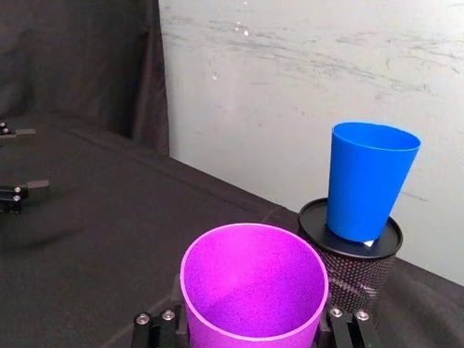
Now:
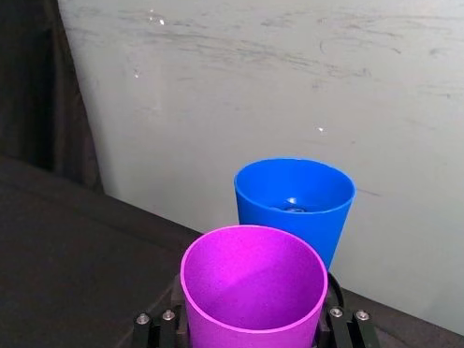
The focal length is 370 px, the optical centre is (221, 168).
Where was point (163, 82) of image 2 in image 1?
[239, 85]
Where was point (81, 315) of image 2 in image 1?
[178, 240]
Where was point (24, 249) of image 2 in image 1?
[129, 193]
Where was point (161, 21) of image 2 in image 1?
[245, 32]
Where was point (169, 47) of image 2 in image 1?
[250, 55]
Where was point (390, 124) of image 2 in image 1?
[443, 136]
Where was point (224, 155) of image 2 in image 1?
[284, 154]
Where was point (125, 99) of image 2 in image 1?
[202, 98]
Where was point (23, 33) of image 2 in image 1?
[128, 32]
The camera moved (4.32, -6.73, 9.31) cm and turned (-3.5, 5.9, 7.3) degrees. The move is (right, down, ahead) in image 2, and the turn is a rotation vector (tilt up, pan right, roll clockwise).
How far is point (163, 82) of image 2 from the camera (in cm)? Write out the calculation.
In image 1: (239, 85)
Lens distortion: small
With the camera's turn undone = (239, 85) rotated by (3.5, -5.9, -7.3) degrees = (189, 62)
Shift in x = 189 - 163 = 26 px
Pixels from centre = 189 - 221 = -32 px
Depth = (focal length * move right - pixels from centre * move ahead) / shift = (370 * 4.32 - (-32) * 9.31) / 26 = (1598.4 - (-297.92)) / 26 = 1896.32 / 26 = 72.9 cm
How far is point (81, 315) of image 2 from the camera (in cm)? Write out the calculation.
In image 1: (178, 240)
Lens distortion: small
With the camera's turn undone = (178, 240) rotated by (3.5, -5.9, -7.3) degrees = (148, 225)
Shift in y = 225 - 315 = -90 px
Pixels from centre = 225 - 168 = 57 px
Depth = (focal length * move down - pixels from centre * move ahead) / shift = (370 * (-6.73) - 57 * 9.31) / (-90) = (-2490.1 - 530.67) / (-90) = -3020.77 / (-90) = 33.6 cm
